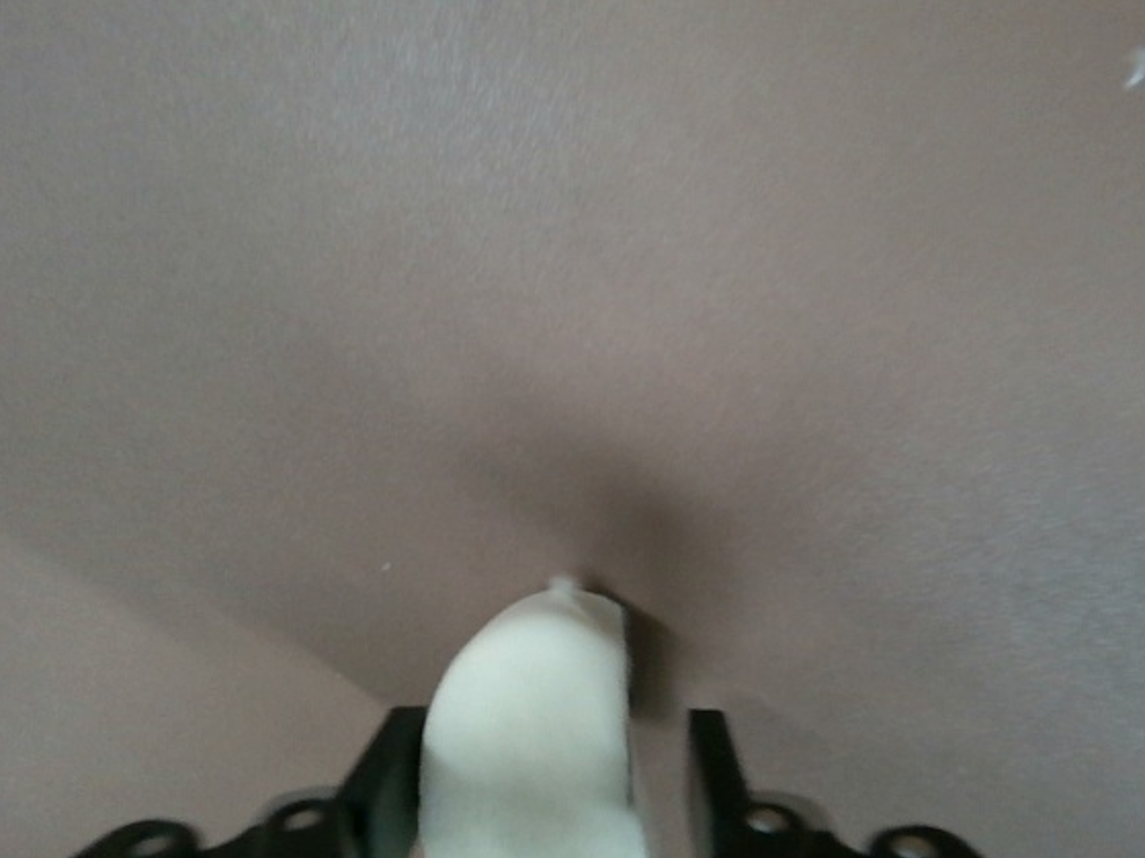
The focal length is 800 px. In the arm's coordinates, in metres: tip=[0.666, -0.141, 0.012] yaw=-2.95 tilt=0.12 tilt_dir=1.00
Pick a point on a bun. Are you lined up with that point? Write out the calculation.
Bun: pixel (539, 789)
Spot straight below the gripper: (554, 779)
Gap right in the image ≈ 0.002 m
Gap up in the image ≈ 0.015 m
Image right, in the arm's axes = (cos(yaw), sin(yaw)) = (cos(-2.95), sin(-2.95)) = (-0.982, -0.190)
Image up, in the arm's axes = (-sin(yaw), cos(yaw)) = (0.190, -0.982)
Move = gap right × image right + gap up × image up = 0.002 × (-0.982, -0.190) + 0.015 × (0.190, -0.982) = (0.001, -0.015) m
New position = tip + move = (0.666, -0.141) + (0.001, -0.015) = (0.667, -0.156) m
Length of the move = √(0.001² + (-0.015)²) = 0.015 m
Lined up (within 0.02 m)? 0.015 < 0.02, so yes
